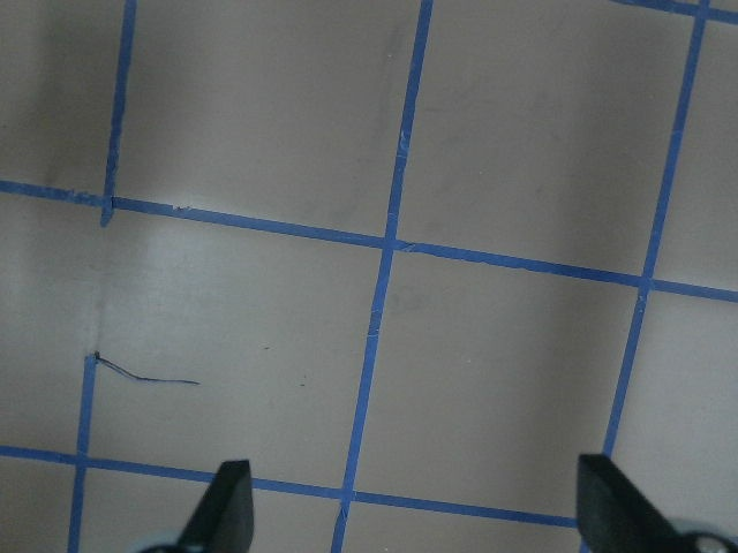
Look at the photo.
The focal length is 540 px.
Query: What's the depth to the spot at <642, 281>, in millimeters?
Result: The depth is 493 millimeters.
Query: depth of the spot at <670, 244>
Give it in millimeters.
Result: It's roughly 490 millimeters from the lens.
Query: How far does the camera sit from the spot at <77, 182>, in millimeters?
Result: 463 millimeters or so.
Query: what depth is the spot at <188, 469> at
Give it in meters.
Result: Looks like 0.500 meters.
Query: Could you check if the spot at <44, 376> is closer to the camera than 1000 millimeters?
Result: yes
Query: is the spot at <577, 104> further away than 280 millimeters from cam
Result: yes
